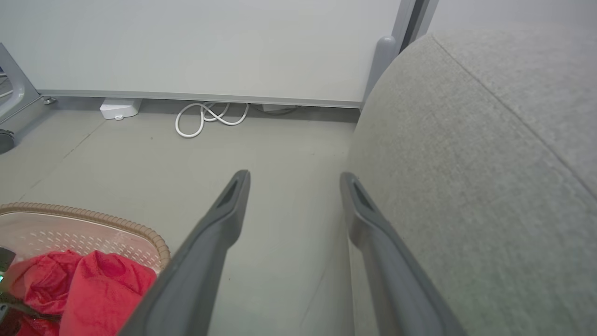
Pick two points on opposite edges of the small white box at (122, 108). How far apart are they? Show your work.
Actual size ≈ 10.3 cm
Opposite edges: (100, 108), (138, 109)
Apparent size = √((138 - 100)² + (109 - 108)²) = 38 px
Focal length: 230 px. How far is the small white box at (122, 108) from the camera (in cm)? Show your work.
Distance from the camera = focal length · actual size / apparent size = 230 · 10.3 / 38 = 62.3 cm
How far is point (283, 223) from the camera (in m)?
0.440
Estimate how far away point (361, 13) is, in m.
0.451
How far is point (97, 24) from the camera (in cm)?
48.0
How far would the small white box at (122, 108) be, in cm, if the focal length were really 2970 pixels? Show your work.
Distance from the camera = focal length · actual size / apparent size = 2970 · 10.3 / 38 = 805.0 cm
